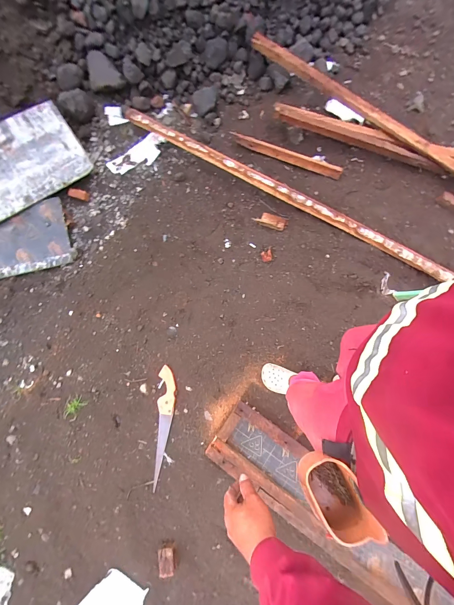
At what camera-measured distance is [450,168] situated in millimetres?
1284

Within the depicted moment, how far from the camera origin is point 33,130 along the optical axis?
52.77 inches

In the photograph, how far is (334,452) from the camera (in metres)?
0.468

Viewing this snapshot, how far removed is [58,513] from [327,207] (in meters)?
1.737

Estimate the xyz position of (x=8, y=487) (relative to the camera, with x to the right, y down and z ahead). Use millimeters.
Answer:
(-875, 738, 1102)

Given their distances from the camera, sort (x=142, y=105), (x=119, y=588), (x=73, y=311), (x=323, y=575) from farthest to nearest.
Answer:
(x=142, y=105) > (x=73, y=311) > (x=119, y=588) > (x=323, y=575)

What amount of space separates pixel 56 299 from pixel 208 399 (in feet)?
2.906

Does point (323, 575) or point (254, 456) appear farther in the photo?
point (254, 456)

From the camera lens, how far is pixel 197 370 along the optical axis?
1251 mm

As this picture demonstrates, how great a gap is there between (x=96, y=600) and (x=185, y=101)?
2290mm

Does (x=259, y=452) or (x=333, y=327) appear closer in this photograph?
(x=259, y=452)

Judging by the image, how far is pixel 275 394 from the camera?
3.970 ft

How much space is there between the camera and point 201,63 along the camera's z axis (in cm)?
150.8

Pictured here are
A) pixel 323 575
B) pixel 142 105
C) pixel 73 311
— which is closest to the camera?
pixel 323 575

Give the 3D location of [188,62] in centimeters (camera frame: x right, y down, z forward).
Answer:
(-20.7, -129.9, 149.3)

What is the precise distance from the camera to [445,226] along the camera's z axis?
1.310 m

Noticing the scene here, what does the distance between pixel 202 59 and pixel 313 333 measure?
1.568 metres

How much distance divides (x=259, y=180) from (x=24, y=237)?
1210mm

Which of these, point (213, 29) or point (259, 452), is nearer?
point (259, 452)

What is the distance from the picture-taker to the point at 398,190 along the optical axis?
4.399 ft

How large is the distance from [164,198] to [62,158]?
52.6 centimetres

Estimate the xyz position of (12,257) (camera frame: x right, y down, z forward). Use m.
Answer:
(-1.076, -0.224, 1.384)

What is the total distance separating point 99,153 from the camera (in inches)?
57.84
